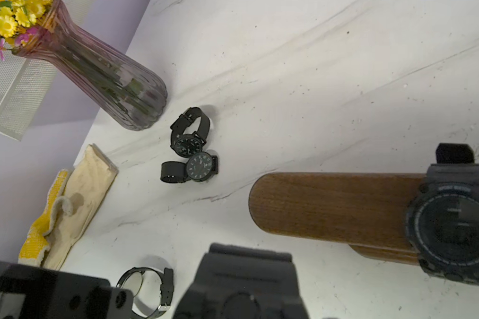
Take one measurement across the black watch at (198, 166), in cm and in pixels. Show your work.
True span ≈ 8.2 cm
Edge pixels: (161, 168), (218, 165)
Span in pixels = √((218 − 161)² + (168 − 165)²) = 57 px
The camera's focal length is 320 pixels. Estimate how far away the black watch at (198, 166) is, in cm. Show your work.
Distance = focal length × true span ÷ span in pixels = 320 × 8.2 ÷ 57 = 46.0 cm
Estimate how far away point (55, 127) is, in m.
0.648
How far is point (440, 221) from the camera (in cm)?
18.7
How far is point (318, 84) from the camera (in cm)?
38.9
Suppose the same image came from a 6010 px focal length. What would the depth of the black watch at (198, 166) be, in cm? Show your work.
Distance = focal length × true span ÷ span in pixels = 6010 × 8.2 ÷ 57 = 864.6 cm
